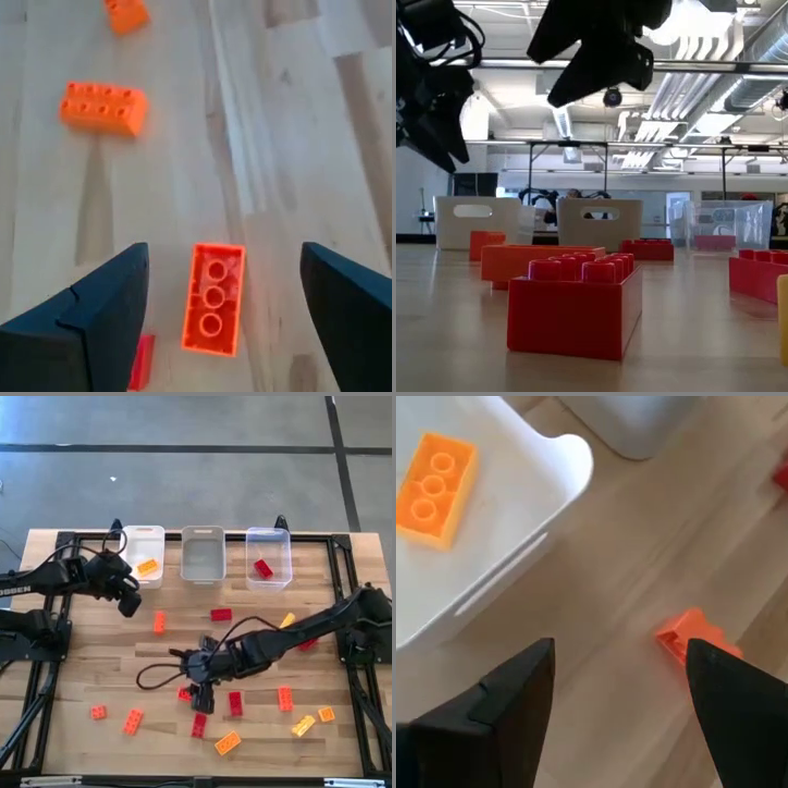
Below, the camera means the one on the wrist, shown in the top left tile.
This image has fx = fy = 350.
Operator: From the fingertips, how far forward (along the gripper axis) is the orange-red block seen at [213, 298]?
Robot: 8.3 cm
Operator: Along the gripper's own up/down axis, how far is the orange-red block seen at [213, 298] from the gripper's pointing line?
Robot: 7.7 cm down
